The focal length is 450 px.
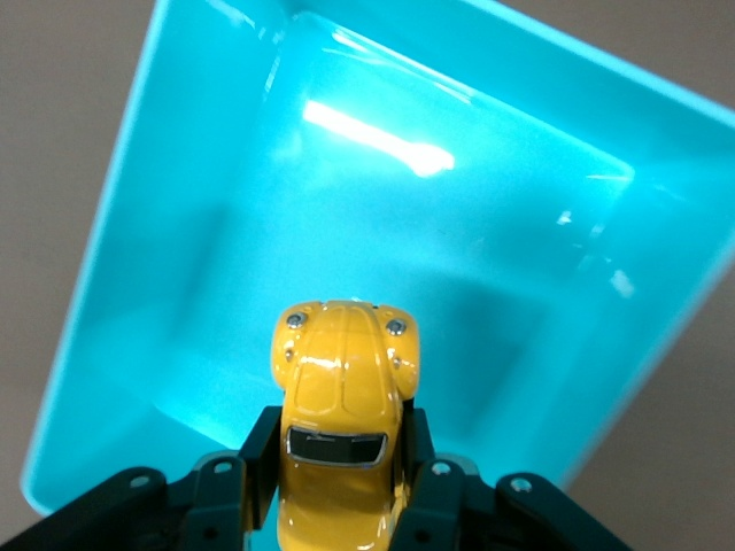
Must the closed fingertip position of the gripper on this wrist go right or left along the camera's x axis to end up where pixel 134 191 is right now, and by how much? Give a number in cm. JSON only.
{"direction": "left", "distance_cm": 10.2}

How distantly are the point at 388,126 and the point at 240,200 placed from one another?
106mm

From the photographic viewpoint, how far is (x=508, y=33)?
6.66 inches

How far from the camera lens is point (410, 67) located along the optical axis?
256mm

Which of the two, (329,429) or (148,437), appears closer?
(329,429)

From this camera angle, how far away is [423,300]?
28.8cm

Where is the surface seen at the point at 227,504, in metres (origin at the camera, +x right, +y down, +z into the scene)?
(-0.032, 0.050, 0.098)

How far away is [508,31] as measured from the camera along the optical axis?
0.547 ft

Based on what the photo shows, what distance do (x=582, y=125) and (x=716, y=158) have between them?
6.5cm

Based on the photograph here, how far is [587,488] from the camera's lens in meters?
0.302

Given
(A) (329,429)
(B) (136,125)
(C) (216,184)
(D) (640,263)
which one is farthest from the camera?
(C) (216,184)

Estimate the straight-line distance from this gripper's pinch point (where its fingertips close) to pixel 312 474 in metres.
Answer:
0.037

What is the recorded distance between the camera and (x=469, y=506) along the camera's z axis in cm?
10.8

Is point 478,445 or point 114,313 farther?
point 478,445

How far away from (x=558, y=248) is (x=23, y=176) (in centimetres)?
36.2

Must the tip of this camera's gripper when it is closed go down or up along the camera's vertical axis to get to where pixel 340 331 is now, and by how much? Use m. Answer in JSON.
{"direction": "up", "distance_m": 0.047}

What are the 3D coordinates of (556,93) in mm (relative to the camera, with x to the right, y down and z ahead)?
(87, -88, 207)

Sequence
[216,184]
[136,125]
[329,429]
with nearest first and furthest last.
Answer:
[329,429] → [136,125] → [216,184]

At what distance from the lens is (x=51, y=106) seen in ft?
0.960

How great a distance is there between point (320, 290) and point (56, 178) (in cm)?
19.9

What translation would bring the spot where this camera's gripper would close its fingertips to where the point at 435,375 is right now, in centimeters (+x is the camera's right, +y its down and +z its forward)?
(5.4, 0.2, 13.5)

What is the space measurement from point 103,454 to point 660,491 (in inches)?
14.53

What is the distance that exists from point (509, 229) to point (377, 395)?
0.175 m

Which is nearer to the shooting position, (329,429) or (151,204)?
(329,429)

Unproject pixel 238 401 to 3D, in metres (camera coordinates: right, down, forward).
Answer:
(-0.097, 0.088, 0.325)

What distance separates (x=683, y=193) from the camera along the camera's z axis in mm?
208

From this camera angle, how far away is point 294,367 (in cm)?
13.4
